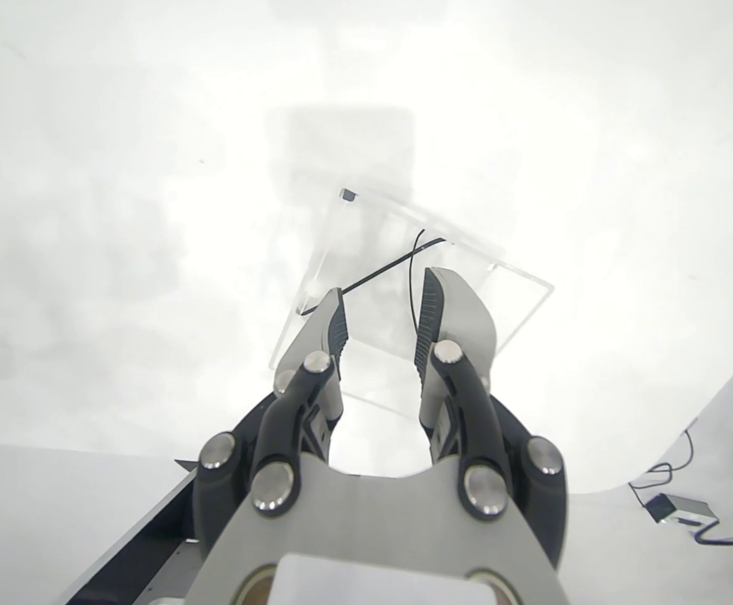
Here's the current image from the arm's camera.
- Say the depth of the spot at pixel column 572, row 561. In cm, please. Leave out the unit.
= 155.2
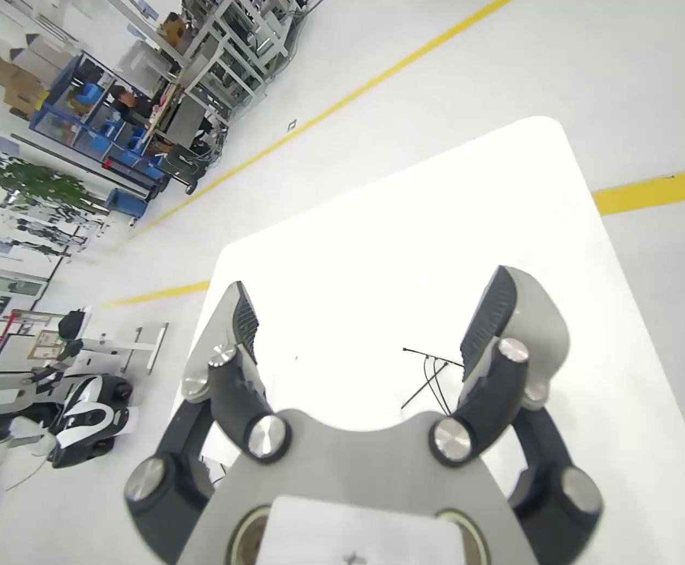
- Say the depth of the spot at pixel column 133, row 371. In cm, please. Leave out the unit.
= 271.7
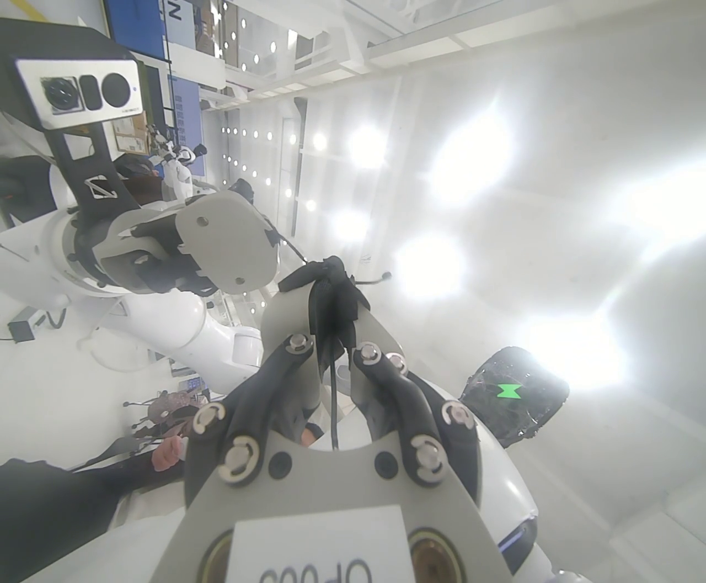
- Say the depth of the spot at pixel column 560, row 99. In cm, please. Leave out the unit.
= 312.7
